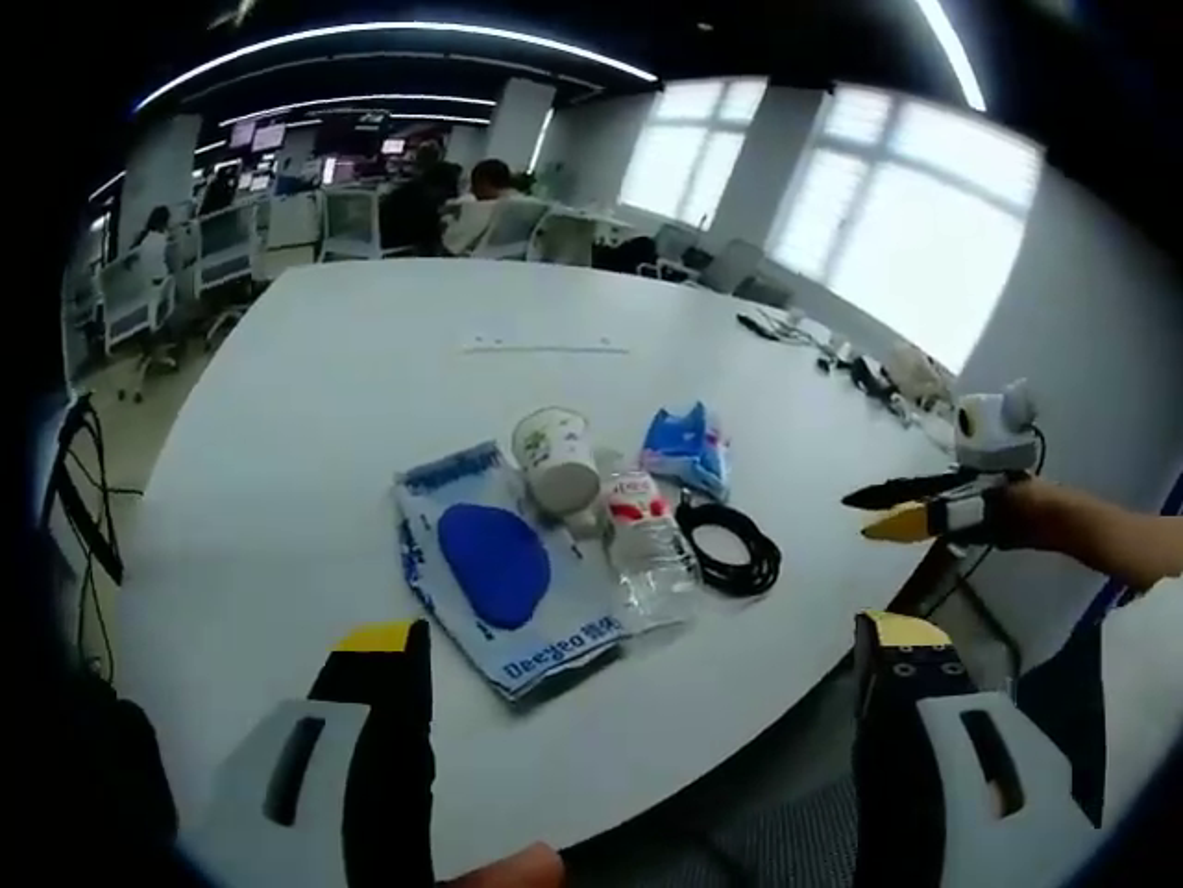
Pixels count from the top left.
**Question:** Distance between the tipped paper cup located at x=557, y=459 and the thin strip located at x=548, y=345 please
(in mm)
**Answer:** 370 mm.

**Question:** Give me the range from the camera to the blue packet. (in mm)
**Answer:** 468 mm.

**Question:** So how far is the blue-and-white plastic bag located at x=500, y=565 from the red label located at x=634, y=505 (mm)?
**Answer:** 114 mm.

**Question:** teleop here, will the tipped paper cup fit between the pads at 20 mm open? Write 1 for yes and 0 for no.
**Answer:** 0

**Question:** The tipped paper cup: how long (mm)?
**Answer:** 96 mm.

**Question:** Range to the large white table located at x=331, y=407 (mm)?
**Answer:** 350 mm.

